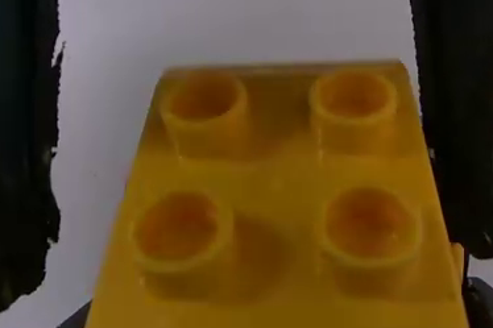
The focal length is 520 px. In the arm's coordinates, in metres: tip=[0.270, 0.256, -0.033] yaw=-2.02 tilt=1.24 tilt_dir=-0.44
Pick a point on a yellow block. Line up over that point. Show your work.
Yellow block: pixel (280, 286)
Going straight down, the gripper lands at: (297, 311)
Error right in the picture ≈ 0.000 m
Error up in the picture ≈ -0.018 m (measured parallel to the ground, though from here the point appears above the landing spot)
Picture right, in the arm's axes = (cos(yaw), sin(yaw)) = (cos(-2.02), sin(-2.02)) = (-0.434, -0.901)
Picture up, in the arm's axes = (-sin(yaw), cos(yaw)) = (0.901, -0.434)
Move = error right · picture right + error up · picture up = 0.000 · (-0.434, -0.901) + (-0.018) · (0.901, -0.434) = (-0.016, 0.008) m
New position = tip + move = (0.270, 0.256) + (-0.016, 0.008) = (0.254, 0.264) m
Length of the move = √((-0.016)² + 0.008²) = 0.018 m
Lined up before moving (within 0.02 m)? 0.018 < 0.02, so yes
